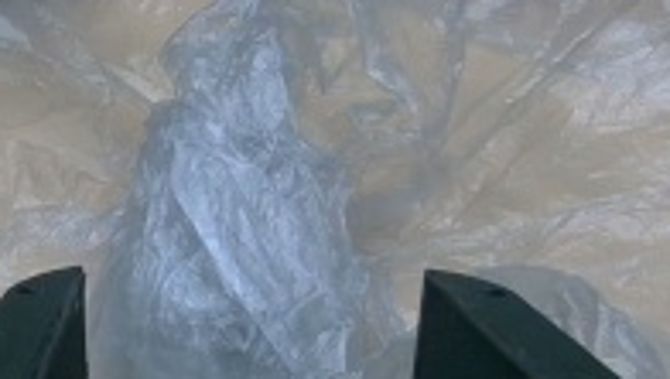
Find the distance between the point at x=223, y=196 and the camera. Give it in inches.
about 6.5 in
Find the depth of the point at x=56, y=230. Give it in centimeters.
about 21.4 cm
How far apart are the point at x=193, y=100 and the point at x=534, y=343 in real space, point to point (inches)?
about 4.5 in
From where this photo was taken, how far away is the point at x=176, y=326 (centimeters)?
about 15.6 cm
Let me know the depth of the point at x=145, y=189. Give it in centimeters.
about 16.6 cm
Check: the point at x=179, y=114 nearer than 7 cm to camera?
no
